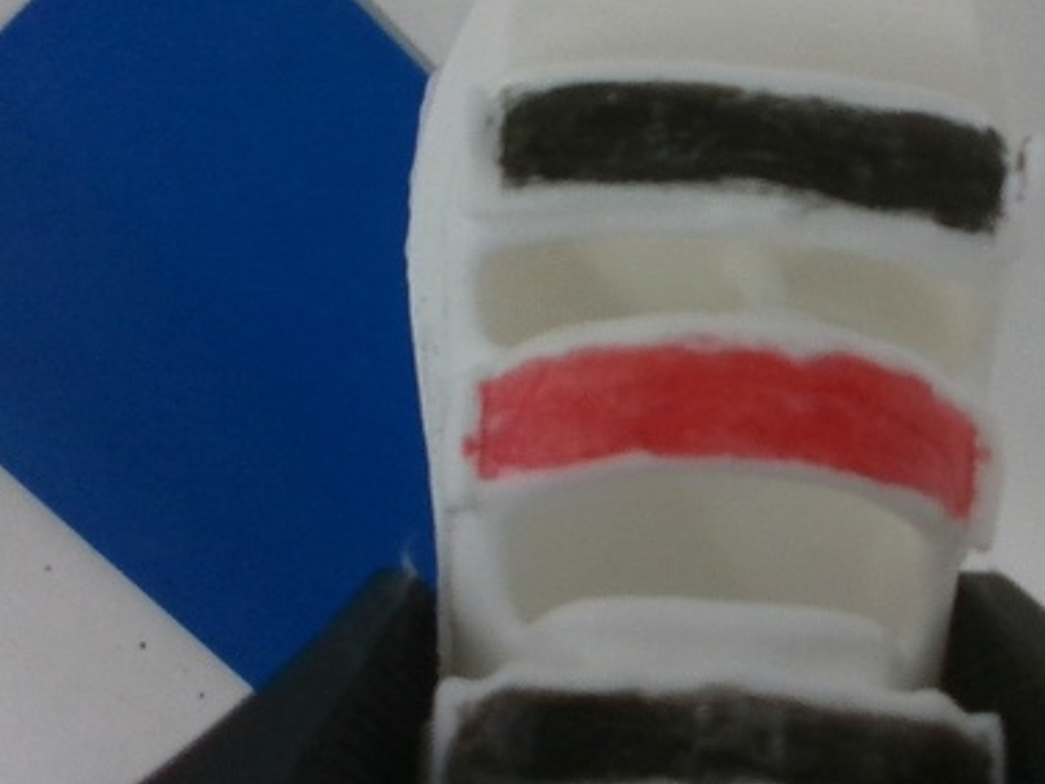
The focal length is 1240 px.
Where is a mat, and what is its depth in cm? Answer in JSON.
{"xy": [152, 305], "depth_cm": 21.5}
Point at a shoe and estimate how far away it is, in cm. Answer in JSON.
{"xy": [722, 250], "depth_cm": 8.9}
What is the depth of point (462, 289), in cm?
9.2
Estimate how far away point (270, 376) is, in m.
0.22
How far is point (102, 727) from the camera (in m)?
0.22
